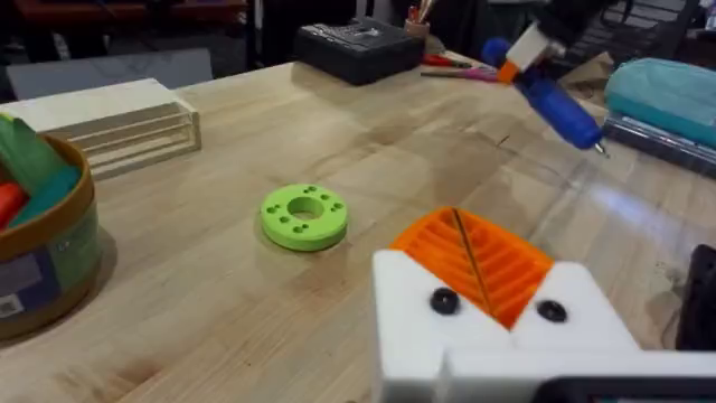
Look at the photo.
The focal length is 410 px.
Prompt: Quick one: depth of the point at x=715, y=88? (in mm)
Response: 639 millimetres

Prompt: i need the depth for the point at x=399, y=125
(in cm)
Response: 63.9 centimetres

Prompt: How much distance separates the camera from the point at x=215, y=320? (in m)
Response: 0.321 metres

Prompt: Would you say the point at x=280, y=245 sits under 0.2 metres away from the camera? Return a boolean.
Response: false

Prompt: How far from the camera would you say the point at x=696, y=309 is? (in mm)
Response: 379 millimetres

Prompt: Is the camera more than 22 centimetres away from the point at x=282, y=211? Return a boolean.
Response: true

